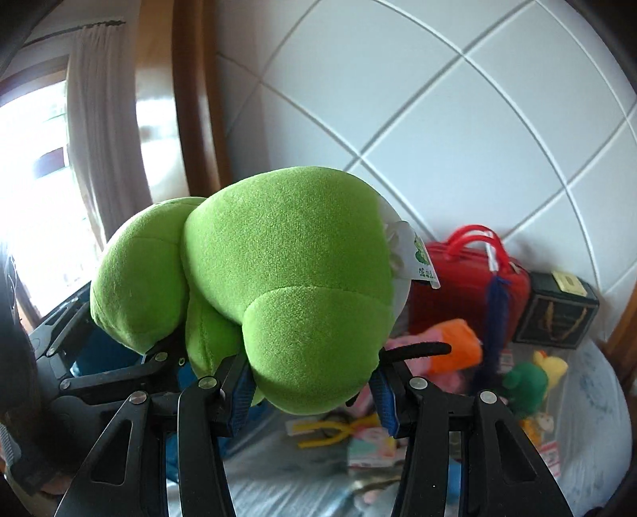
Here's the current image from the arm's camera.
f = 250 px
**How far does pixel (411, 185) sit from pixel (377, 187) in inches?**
3.7 in

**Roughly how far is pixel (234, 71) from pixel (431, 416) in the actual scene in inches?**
37.8 in

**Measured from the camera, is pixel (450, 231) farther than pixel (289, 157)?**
no

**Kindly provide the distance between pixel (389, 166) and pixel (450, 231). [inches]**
9.5 in

